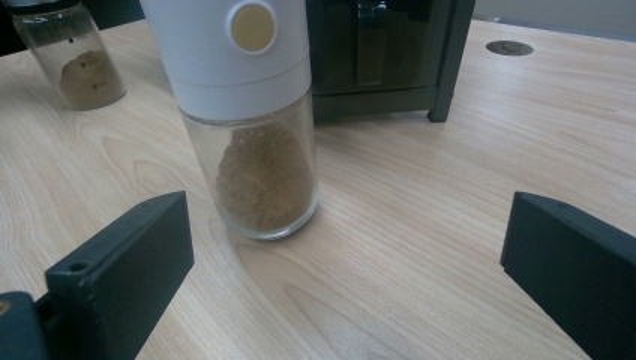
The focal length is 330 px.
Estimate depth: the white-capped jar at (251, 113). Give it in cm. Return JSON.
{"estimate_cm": 13.4}
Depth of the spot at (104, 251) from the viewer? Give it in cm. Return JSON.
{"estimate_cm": 6.2}
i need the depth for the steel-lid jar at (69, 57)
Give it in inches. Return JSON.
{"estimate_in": 12.2}
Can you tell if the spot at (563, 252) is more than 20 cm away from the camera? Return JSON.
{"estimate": false}
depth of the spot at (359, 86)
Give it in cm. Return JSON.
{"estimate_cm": 24.9}
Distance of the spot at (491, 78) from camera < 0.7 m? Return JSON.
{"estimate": true}
